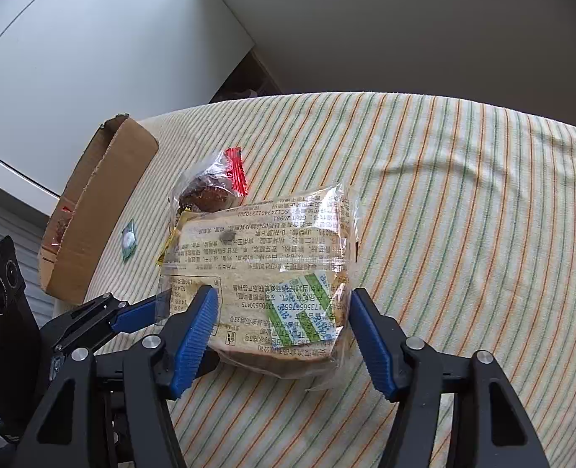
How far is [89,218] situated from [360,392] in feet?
1.042

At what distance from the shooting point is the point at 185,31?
1.406ft

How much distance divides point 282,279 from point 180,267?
64mm

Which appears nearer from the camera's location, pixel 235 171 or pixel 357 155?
pixel 357 155

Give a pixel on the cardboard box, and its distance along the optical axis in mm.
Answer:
(99,208), 249 mm

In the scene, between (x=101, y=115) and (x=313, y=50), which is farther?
(x=313, y=50)

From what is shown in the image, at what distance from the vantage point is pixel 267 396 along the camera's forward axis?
0.414 ft

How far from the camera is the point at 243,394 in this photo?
0.132 metres

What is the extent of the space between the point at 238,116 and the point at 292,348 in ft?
0.720

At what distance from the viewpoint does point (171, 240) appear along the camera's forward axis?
5.80 inches

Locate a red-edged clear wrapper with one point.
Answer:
(212, 187)

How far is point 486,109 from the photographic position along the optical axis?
0.125 metres

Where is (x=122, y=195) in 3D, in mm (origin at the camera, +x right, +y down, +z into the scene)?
(-207, -47, 275)

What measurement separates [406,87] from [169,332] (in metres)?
0.701

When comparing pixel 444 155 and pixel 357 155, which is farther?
pixel 357 155

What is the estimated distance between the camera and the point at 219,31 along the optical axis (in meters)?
0.498

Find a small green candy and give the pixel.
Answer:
(128, 239)

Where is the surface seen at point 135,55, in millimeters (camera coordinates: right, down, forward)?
(-312, -366, 365)

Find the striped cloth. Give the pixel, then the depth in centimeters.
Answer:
(467, 212), 11.5 centimeters

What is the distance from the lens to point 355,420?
0.102 metres

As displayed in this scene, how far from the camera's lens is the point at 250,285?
0.370 feet
